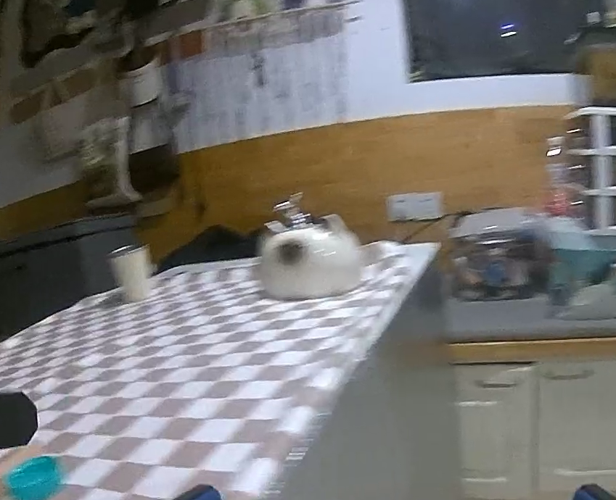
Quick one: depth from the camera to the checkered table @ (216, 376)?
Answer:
558 millimetres.
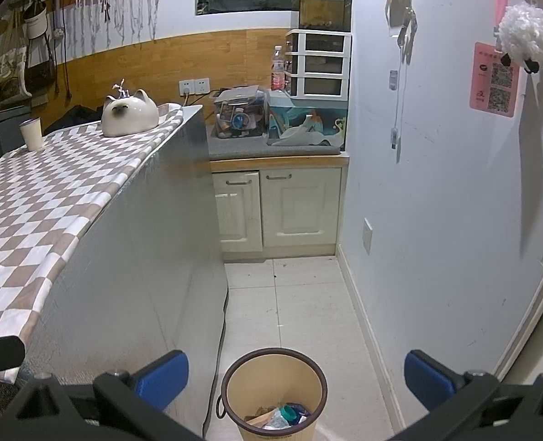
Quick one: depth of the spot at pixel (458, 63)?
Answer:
516 millimetres.
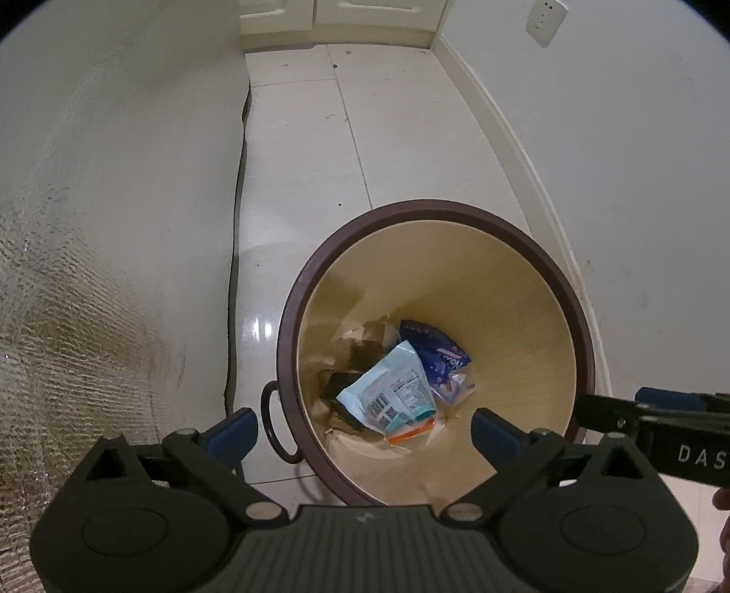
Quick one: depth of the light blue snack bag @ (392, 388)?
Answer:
393 millimetres.
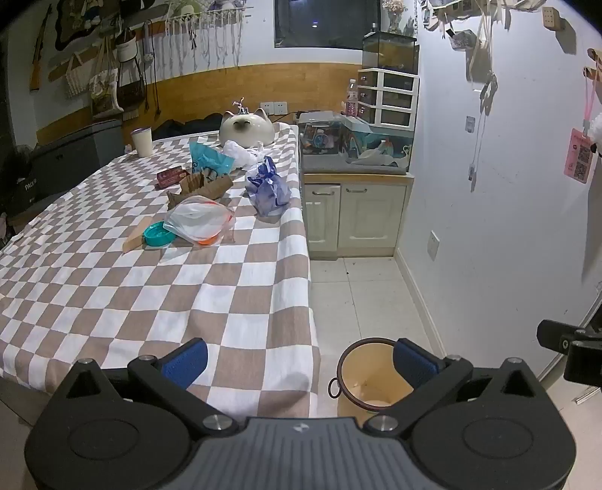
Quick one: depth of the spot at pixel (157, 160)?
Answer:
791 millimetres.
